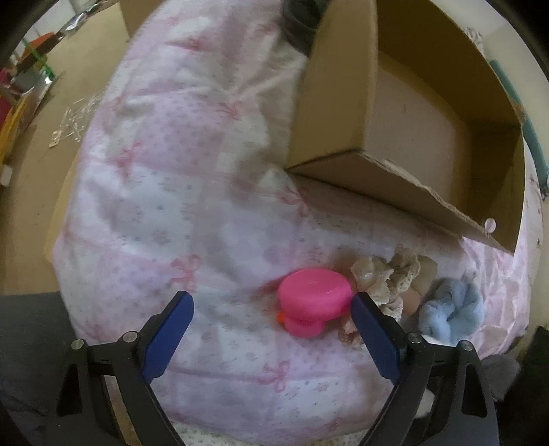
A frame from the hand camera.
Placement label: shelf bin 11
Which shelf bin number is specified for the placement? Bin 11
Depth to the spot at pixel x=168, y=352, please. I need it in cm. 7.4 cm
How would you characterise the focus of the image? Slightly soft
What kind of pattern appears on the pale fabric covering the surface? A faded floral pattern
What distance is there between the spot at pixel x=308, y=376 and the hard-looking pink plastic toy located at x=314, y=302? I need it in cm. 7.2 cm
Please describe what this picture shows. Two black gripper fingers are positioned above a surface covered with pale patterned cloth, on which rest a bright pink object, some beige and blue bunched items, and an open cardboard box.
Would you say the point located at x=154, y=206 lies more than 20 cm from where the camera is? no
